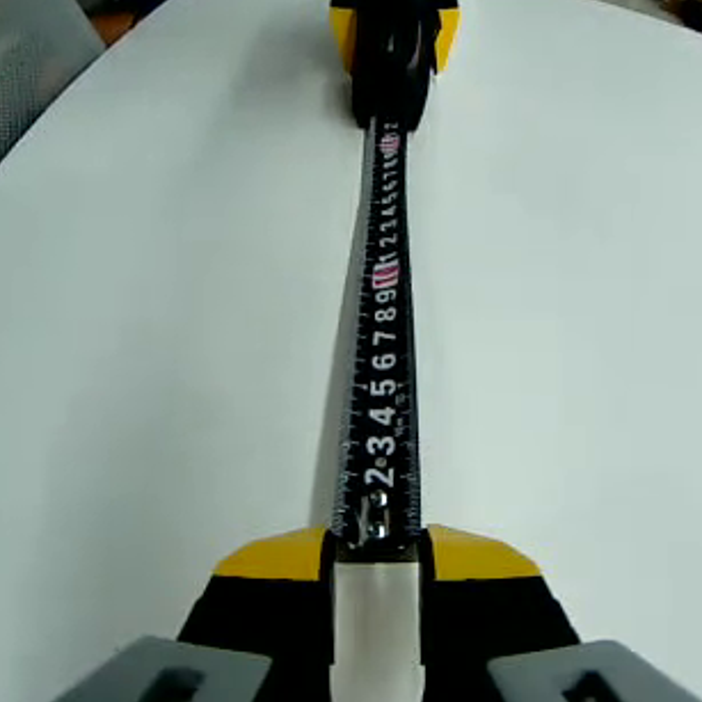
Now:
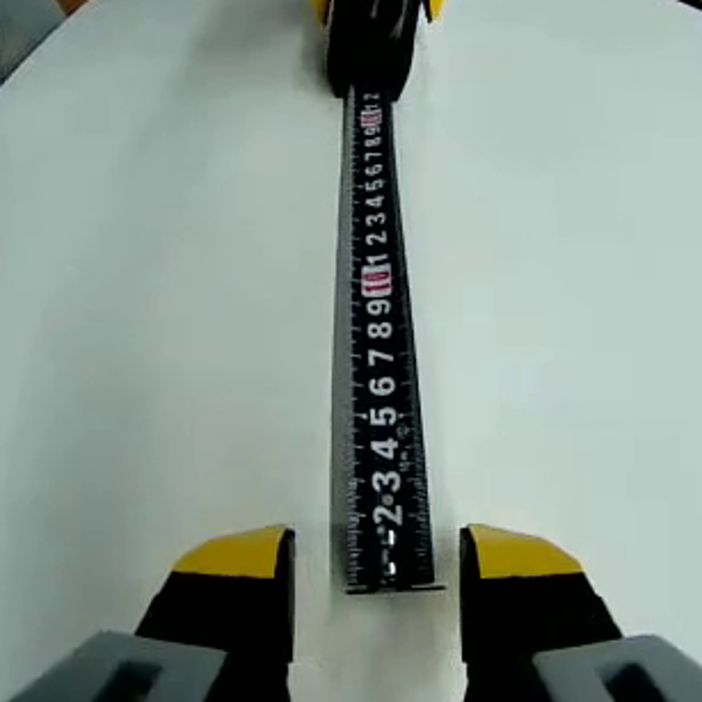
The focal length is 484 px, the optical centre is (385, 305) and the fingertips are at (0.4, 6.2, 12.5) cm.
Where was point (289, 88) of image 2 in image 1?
[314, 118]
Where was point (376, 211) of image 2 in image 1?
[389, 219]
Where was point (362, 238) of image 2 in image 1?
[375, 242]
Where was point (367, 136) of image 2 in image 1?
[385, 159]
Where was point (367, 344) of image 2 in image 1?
[372, 327]
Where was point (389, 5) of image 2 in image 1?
[404, 41]
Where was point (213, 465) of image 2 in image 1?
[240, 469]
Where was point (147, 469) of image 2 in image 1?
[179, 475]
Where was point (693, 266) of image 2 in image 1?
[693, 281]
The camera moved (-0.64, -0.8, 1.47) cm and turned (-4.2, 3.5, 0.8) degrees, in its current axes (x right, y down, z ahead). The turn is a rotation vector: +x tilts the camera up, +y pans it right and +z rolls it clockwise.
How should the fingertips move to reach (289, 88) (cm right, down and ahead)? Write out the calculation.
Match in image 1: (314, 118)
Lens distortion: too large to triangulate
Depth by eye ≈ 24.9 cm
Right of the camera ≈ -5.4 cm
Down from the camera ≈ -12.2 cm
From the fingertips = (right, down, depth) − fingertips = (-5.4, -12.2, 24.9) − (0.4, 6.2, 12.5) = (-5.8, -18.4, 12.4) cm
Between the fingers? no
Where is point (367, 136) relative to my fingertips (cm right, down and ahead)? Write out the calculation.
Match in image 1: (385, 159)
Lens distortion: too large to triangulate
Depth by eye ≈ 21.5 cm
Right of the camera ≈ -0.8 cm
Down from the camera ≈ -7.9 cm
From the fingertips = (right, down, depth) − fingertips = (-0.8, -7.9, 21.5) − (0.4, 6.2, 12.5) = (-1.2, -14.1, 9.0) cm
Between the fingers? no
